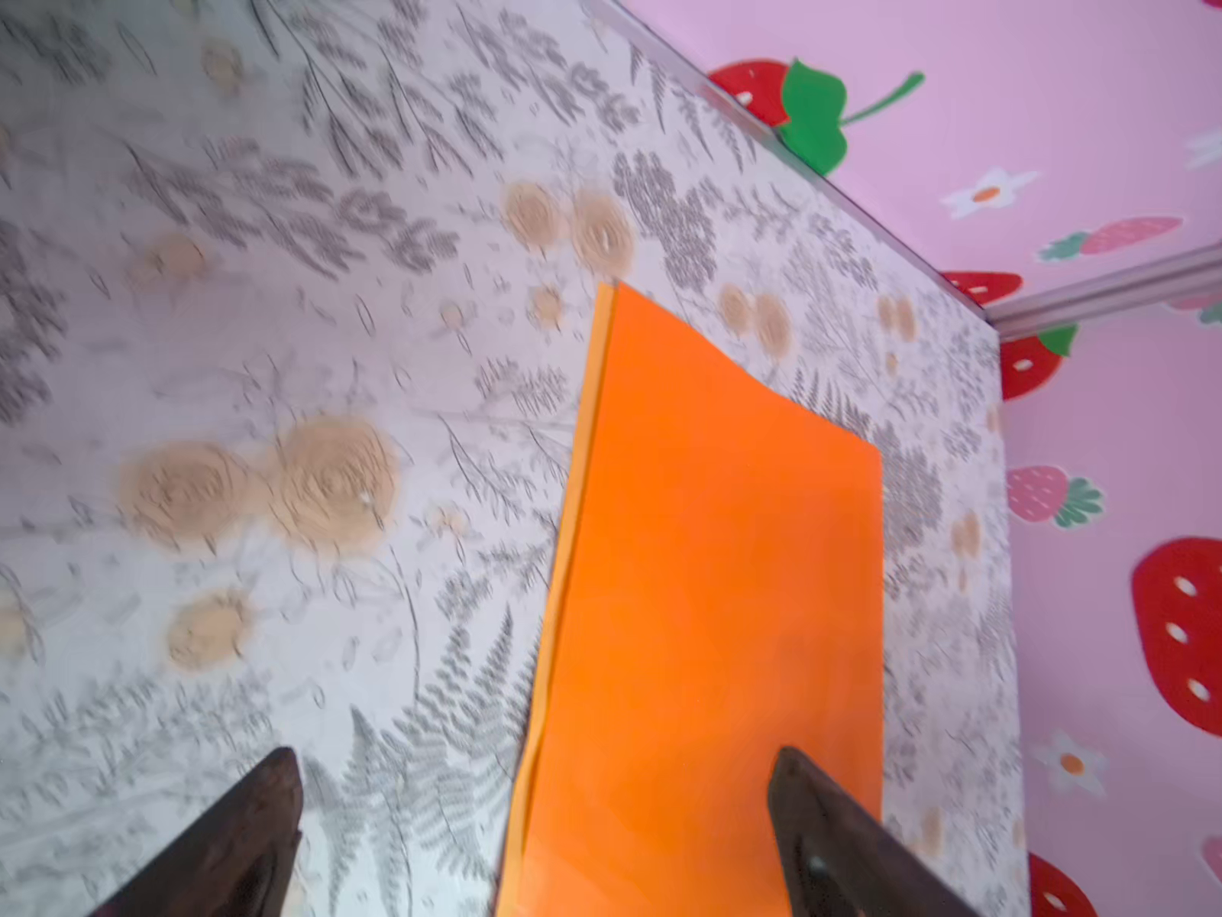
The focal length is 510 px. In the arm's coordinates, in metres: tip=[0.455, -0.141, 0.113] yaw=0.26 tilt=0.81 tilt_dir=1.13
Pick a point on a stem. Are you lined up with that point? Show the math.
Stem: at (913, 81)
Going straight down, the gripper lands at: (367, 669)
Gap right in the image ≈ 0.313 m
Gap up in the image ≈ 0.315 m
Image right, in the arm's axes = (cos(yaw), sin(yaw)) = (cos(0.26), sin(0.26)) = (0.966, 0.257)
Image up, in the arm's axes = (-sin(yaw), cos(yaw)) = (-0.257, 0.966)
Move = gap right × image right + gap up × image up = 0.313 × (0.966, 0.257) + 0.315 × (-0.257, 0.966) = (0.221, 0.385) m
New position = tip + move = (0.455, -0.141) + (0.221, 0.385) = (0.676, 0.244) m
Length of the move = √(0.221² + 0.385²) = 0.444 m
Lined up (within 0.02 m)? 0.444 ≥ 0.02, so no
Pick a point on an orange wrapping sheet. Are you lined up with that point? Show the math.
Orange wrapping sheet: at (709, 644)
Going straight down, the gripper lands at: (367, 669)
Gap right in the image ≈ 0.180 m
Gap up in the image ≈ -0.009 m, ignoring height (the point only appears above the landing spot because of the viewpoint)
Image right, in the arm's axes = (cos(yaw), sin(yaw)) = (cos(0.26), sin(0.26)) = (0.966, 0.257)
Image up, in the arm's axes = (-sin(yaw), cos(yaw)) = (-0.257, 0.966)
Move = gap right × image right + gap up × image up = 0.180 × (0.966, 0.257) + (-0.009) × (-0.257, 0.966) = (0.176, 0.038) m
New position = tip + move = (0.455, -0.141) + (0.176, 0.038) = (0.631, -0.103) m
Length of the move = √(0.176² + 0.038²) = 0.180 m
Lined up (within 0.02 m)? 0.180 ≥ 0.02, so no
